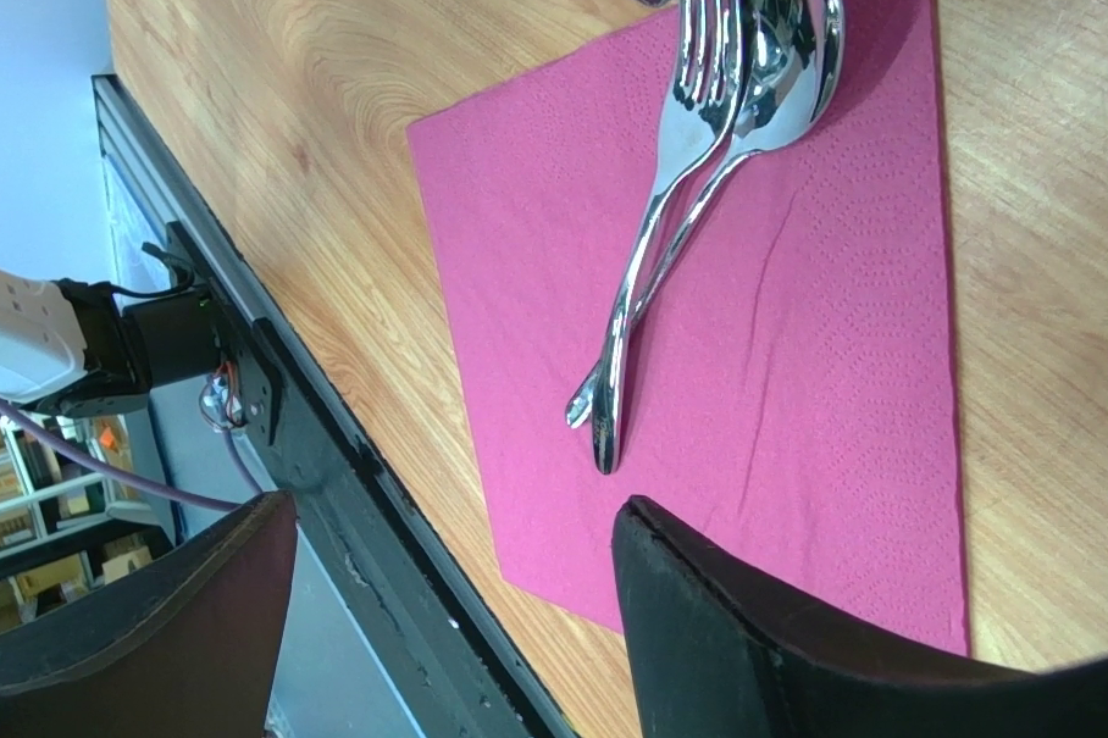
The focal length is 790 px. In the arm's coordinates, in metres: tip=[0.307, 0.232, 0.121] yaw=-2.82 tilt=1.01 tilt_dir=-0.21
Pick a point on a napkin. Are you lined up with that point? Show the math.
Napkin: at (818, 344)
Where the gripper would land, going straight down: (783, 375)
Gap right in the image: about 0.008 m
Gap up in the image: about 0.011 m
Image right, in the arm's axes = (cos(yaw), sin(yaw)) = (cos(-2.82), sin(-2.82)) = (-0.949, -0.316)
Image up, in the arm's axes = (-sin(yaw), cos(yaw)) = (0.316, -0.949)
Move = gap right * image right + gap up * image up = 0.008 * (-0.949, -0.316) + 0.011 * (0.316, -0.949) = (-0.004, -0.013) m
Goal = tip + move = (0.307, 0.232) + (-0.004, -0.013) = (0.303, 0.219) m
Distance to move = sqrt((-0.004)^2 + (-0.013)^2) = 0.014 m
Lined up (within 0.02 m)? 0.014 < 0.02, so yes
